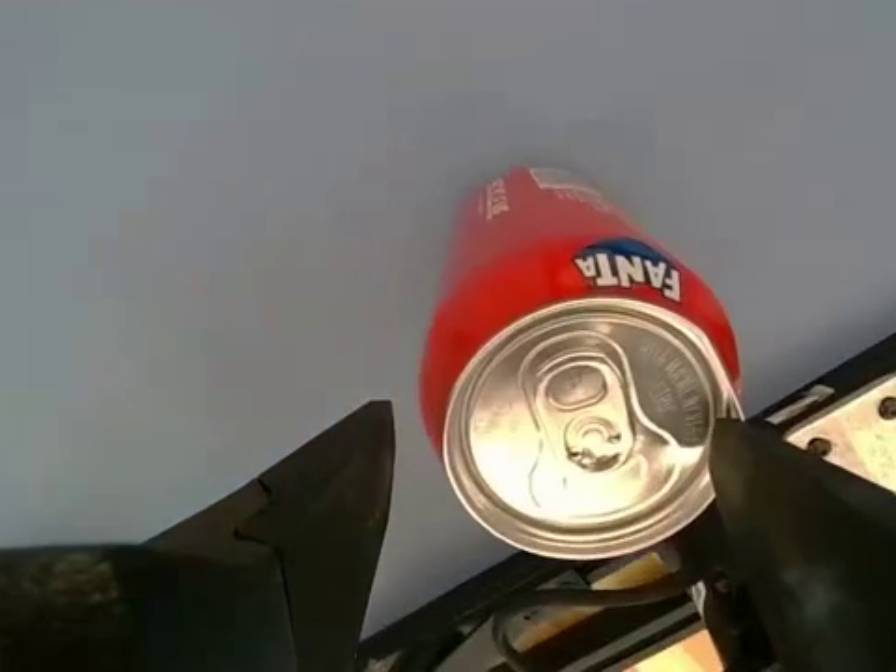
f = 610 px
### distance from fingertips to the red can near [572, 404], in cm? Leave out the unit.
0.7

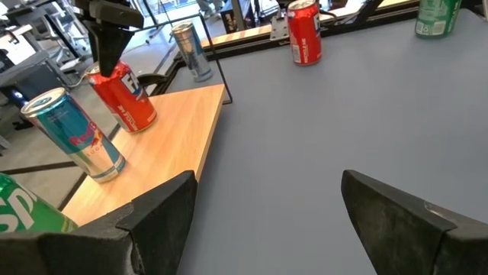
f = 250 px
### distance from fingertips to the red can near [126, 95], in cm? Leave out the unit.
36.8

